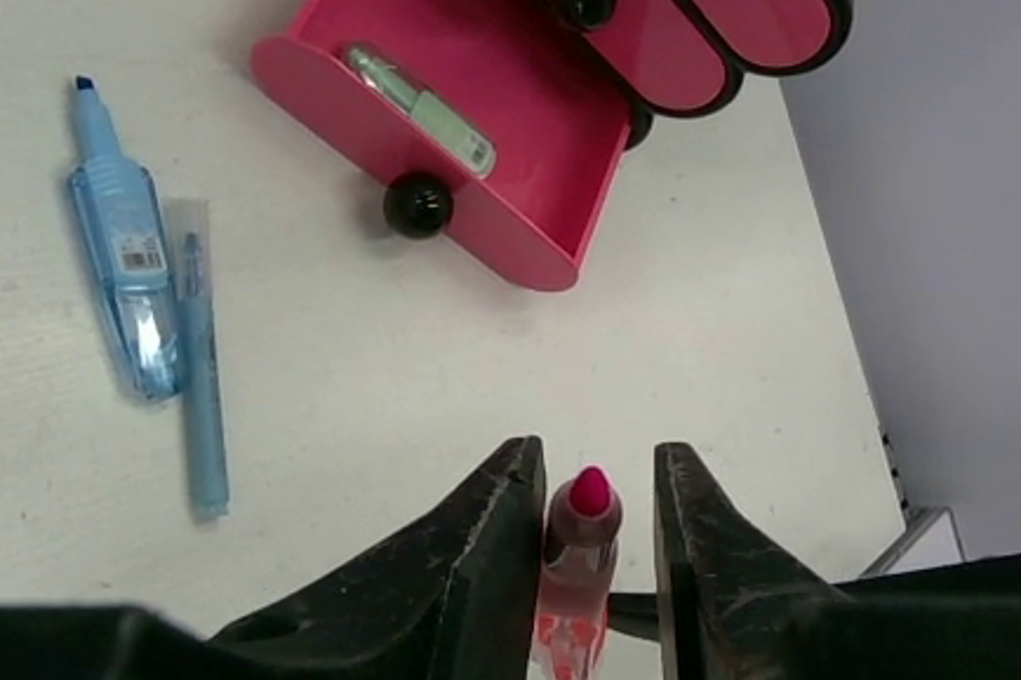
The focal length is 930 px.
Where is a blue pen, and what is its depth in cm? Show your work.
Location: (189, 217)
Edge pixels: (186, 203), (212, 518)
Size in pixels = √((212 - 186)² + (518 - 203)²) = 316 px
True size ≈ 11.8 cm
Distance from the camera = focal length × true size / size in pixels = 930 × 11.8 / 316 = 34.7 cm
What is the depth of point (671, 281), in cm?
58.2
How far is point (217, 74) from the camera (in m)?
0.372
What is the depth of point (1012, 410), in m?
0.751
